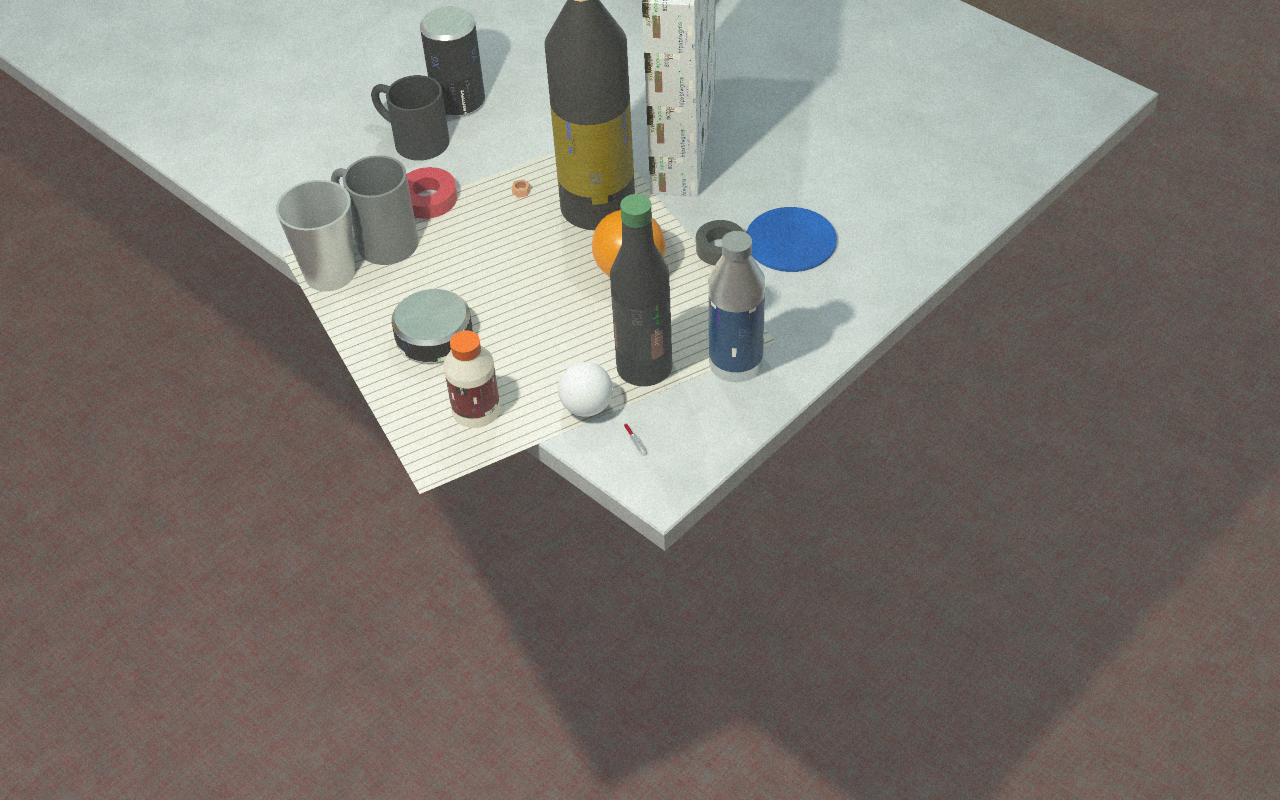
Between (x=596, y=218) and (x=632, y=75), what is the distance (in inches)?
11.27

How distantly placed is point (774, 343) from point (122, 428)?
4.816 feet

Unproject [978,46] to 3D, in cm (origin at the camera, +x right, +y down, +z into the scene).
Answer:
(42.8, -44.7, 217.4)

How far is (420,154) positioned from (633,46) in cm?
33.1

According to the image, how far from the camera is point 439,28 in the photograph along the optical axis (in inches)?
80.29

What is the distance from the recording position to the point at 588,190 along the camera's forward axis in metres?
1.93

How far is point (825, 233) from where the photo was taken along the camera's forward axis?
6.407ft

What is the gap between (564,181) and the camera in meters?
1.94

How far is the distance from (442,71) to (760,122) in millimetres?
389

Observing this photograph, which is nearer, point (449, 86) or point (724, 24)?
point (449, 86)

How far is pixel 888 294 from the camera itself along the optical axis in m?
1.89

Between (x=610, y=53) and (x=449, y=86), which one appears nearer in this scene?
(x=610, y=53)

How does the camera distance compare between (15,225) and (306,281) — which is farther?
(15,225)

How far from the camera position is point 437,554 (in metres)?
2.70

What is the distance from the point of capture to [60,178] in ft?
10.93

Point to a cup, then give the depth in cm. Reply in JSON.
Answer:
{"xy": [319, 232], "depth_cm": 184.5}

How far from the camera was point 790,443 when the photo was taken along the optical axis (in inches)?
111.16

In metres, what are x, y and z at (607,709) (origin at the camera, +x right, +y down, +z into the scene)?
(-0.047, 0.451, 2.505)
